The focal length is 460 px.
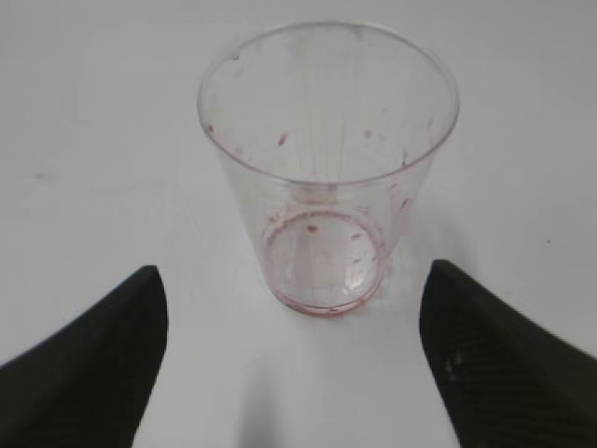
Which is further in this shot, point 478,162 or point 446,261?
point 478,162

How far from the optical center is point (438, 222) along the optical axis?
0.210 m

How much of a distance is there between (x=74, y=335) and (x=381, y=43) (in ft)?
0.388

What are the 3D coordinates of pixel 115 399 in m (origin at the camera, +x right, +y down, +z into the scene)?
(-0.035, 0.037, 0.088)

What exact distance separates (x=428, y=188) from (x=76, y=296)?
6.45 inches

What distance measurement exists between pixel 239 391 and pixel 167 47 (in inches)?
8.97

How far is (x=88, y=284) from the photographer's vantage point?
19.1cm

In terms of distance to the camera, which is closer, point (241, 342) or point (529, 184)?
point (241, 342)

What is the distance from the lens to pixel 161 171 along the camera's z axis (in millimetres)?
232

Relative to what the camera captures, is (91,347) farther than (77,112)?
No

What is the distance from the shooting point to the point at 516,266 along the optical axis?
0.195 metres

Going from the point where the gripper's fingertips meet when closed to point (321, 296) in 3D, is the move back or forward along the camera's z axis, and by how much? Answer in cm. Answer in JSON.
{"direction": "forward", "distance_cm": 5.5}

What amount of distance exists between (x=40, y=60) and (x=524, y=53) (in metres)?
0.306

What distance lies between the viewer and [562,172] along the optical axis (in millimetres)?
228

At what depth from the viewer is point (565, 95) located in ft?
0.869

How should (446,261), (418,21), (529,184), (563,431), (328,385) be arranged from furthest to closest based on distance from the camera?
(418,21) > (529,184) > (446,261) > (328,385) > (563,431)

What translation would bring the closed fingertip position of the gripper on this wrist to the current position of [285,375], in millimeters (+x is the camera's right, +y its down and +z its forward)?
(-4, 36, 46)

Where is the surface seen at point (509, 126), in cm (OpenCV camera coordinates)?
(11.3, -4.4, 25.0)

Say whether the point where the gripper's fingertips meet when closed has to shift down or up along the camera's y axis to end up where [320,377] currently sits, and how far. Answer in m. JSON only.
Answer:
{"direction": "down", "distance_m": 0.036}

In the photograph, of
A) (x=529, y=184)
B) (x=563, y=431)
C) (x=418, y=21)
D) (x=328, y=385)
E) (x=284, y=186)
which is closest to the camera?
(x=563, y=431)

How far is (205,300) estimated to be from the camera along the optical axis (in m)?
0.186

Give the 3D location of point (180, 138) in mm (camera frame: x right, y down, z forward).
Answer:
(-65, -37, 247)

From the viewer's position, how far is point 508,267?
19.5 centimetres

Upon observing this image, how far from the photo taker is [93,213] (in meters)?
0.215

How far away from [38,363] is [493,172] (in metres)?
0.212

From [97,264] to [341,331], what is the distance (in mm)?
108

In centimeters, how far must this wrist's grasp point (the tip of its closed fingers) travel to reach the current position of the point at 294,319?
6.3
